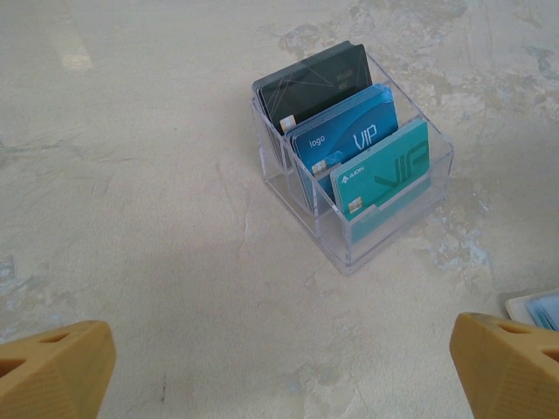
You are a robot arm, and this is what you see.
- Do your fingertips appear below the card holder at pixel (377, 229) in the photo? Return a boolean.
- true
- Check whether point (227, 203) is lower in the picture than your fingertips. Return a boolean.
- false
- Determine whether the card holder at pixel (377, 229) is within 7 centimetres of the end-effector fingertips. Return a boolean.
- false
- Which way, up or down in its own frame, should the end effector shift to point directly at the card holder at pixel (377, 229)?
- down
